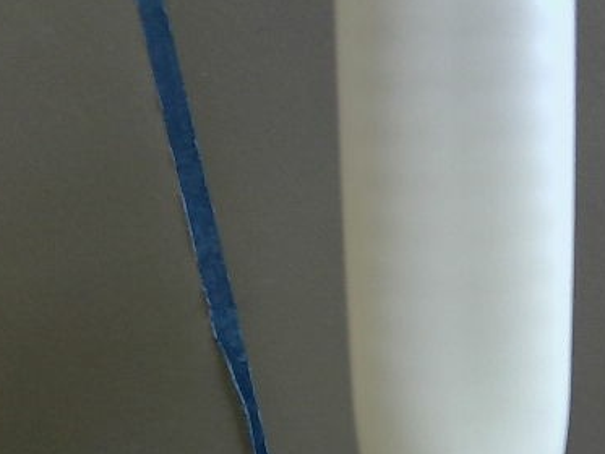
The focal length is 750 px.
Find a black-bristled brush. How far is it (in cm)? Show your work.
Position in the image: (458, 265)
Opposite edges: (349, 329), (571, 329)
Apparent size = 571 - 349 = 222 px
Physical size ≈ 3.5 cm
Distance from the camera = focal length * physical size / apparent size = 750 * 3.5 / 222 = 11.8 cm
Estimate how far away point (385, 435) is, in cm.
11.3
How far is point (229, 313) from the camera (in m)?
0.26
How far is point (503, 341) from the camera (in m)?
0.11
